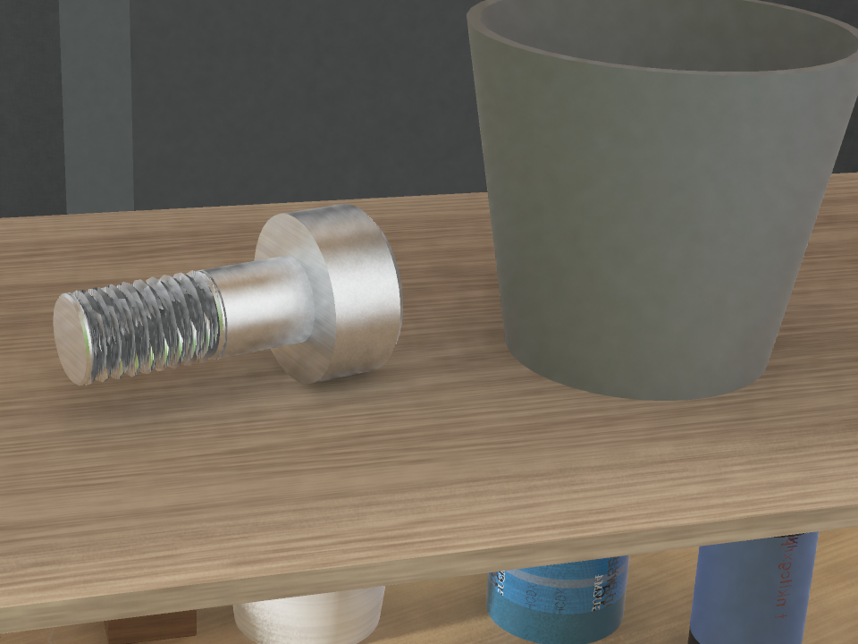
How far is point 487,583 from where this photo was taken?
688 mm

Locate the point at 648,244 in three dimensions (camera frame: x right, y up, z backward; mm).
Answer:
(46, 16, -350)

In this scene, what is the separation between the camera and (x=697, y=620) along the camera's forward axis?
25.44 inches

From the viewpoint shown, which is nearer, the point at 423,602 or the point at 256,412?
the point at 256,412

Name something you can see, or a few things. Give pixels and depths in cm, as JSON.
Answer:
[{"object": "bolt", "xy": [275, 300], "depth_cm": 35.3}]

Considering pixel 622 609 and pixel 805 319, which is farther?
pixel 622 609

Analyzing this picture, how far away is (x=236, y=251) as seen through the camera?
44.8 cm

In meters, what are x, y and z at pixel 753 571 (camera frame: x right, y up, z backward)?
(0.121, -0.093, -0.621)

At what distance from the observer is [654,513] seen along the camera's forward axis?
1.056 ft

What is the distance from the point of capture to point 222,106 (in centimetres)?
140.2

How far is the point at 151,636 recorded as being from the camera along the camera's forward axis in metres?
0.656

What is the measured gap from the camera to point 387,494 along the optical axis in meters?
0.324

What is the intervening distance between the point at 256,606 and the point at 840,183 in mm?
279

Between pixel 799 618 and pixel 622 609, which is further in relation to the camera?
pixel 622 609

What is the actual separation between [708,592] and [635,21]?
0.293 meters

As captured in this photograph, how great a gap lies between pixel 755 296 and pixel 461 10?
3.879 ft

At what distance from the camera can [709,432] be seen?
357 mm

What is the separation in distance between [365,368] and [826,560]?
1.413ft
